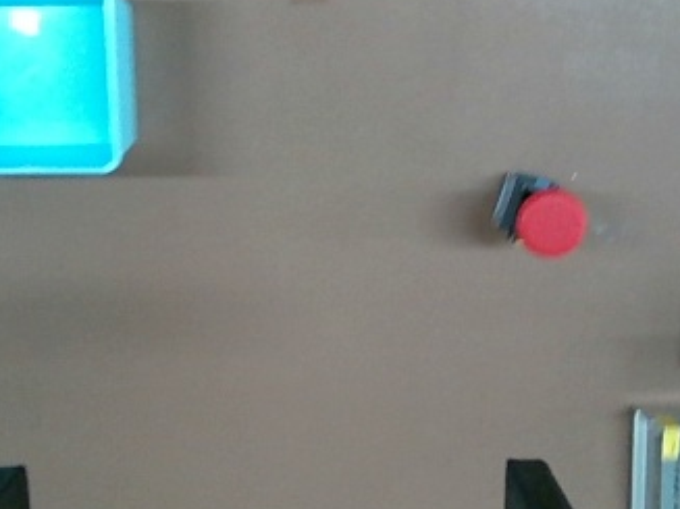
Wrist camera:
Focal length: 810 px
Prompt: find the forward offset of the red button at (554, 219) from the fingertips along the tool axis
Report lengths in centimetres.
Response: 29.2 cm ahead.

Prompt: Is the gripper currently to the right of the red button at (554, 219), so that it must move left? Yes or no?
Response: No

